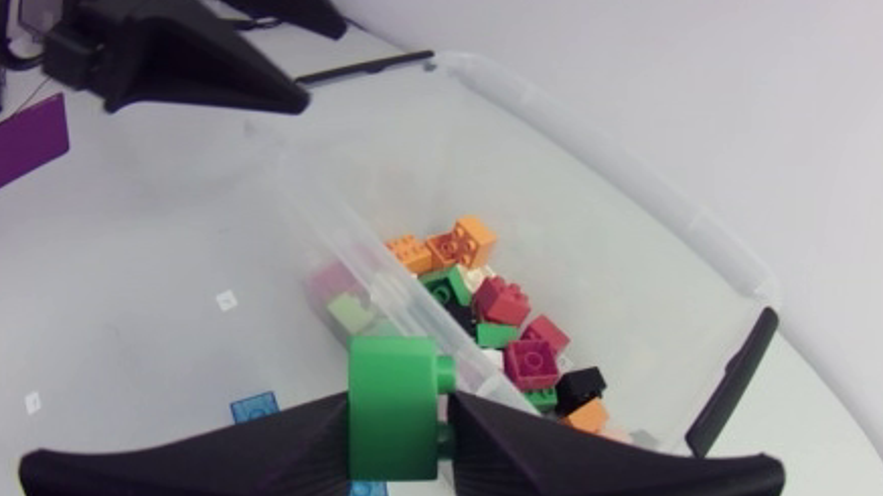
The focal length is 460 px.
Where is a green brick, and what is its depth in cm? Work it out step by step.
Pixel: (393, 403)
Edges: (400, 336), (404, 480)
Apparent span = sqrt((404 - 400)**2 + (480 - 336)**2) = 144 px
Real span ~ 3.3 cm
Distance from the camera = focal length * real span / apparent span = 460 * 3.3 / 144 = 10.5 cm
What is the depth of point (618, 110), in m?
0.50
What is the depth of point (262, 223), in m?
0.43
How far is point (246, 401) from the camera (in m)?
0.29
